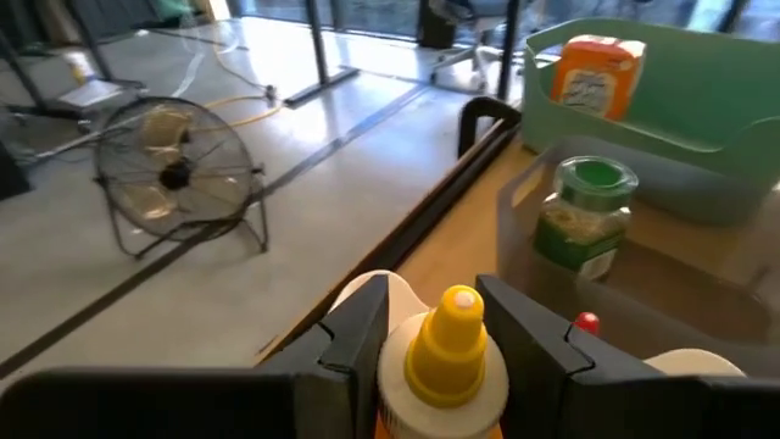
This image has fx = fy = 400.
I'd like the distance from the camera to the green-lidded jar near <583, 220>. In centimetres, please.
24.6 centimetres
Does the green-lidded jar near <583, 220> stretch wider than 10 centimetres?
no
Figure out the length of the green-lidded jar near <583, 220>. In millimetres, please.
75 millimetres
